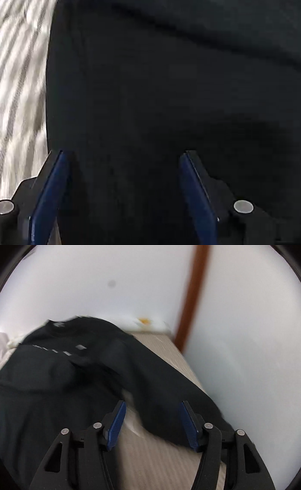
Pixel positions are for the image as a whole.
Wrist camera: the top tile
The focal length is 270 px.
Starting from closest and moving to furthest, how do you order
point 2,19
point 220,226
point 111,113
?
point 220,226, point 111,113, point 2,19

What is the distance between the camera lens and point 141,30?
17.3cm

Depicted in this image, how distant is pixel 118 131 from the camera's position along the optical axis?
135mm

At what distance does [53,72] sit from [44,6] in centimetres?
8.3

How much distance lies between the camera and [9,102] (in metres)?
0.136

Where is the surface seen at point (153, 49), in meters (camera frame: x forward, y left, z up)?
(0.168, -0.002, 0.047)

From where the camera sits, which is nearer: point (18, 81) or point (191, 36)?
point (18, 81)

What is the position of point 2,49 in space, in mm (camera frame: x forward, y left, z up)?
(154, 99, 47)

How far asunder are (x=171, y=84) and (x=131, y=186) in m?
0.067

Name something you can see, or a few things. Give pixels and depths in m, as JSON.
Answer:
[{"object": "black garment", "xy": [235, 68], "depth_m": 0.178}]

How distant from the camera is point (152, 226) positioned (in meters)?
0.117

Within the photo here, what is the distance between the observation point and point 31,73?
0.491 feet

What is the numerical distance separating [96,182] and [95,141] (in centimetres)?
2.1

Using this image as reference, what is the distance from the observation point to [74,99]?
13.7 centimetres

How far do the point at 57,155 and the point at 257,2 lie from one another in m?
0.238

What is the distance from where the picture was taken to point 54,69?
0.143m

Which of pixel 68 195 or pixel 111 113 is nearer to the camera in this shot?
pixel 68 195

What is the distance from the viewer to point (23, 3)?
0.596 feet
